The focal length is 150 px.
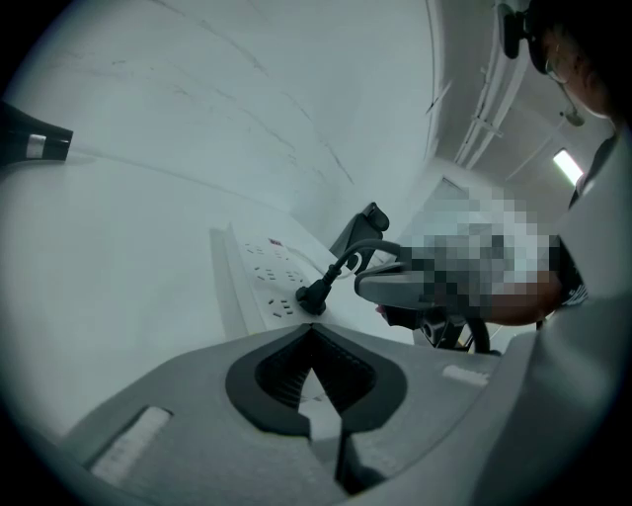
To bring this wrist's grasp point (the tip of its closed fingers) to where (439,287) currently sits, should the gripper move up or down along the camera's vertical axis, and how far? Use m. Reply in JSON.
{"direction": "up", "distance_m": 0.020}

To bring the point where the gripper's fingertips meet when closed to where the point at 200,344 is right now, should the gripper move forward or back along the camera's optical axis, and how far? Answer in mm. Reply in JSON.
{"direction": "back", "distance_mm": 29}

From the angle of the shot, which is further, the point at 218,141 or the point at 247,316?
the point at 218,141

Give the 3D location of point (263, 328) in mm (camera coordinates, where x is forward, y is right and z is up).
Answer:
(112, -42, -64)

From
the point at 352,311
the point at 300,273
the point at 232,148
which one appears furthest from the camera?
the point at 232,148

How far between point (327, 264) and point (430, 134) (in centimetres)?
177.5

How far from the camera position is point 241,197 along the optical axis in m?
0.400

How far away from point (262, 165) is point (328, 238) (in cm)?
73.1

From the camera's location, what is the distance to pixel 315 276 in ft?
0.955

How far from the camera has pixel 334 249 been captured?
1.257m

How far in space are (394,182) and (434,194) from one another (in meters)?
1.207

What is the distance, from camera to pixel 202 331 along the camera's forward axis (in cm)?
8.9

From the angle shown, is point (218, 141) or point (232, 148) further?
point (232, 148)

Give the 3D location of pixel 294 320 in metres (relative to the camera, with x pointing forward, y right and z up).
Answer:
(0.130, -0.018, -0.064)

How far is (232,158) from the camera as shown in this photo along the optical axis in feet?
1.037

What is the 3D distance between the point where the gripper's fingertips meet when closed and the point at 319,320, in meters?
0.042

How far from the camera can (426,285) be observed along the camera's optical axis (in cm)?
11.4

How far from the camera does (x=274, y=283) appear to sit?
0.147m

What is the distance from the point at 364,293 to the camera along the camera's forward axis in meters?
0.137

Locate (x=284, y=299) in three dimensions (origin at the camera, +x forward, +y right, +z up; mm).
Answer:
(137, -28, -47)

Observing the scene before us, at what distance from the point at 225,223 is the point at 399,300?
0.275 meters

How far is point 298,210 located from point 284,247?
440 mm

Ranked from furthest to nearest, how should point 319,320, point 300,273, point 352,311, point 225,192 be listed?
point 225,192
point 352,311
point 300,273
point 319,320

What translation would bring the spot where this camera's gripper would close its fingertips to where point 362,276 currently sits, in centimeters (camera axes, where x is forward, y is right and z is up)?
(3.8, 4.2, 2.7)

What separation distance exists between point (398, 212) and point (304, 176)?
6.351 ft

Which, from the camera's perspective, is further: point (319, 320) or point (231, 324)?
point (319, 320)

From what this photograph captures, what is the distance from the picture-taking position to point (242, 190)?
397 mm
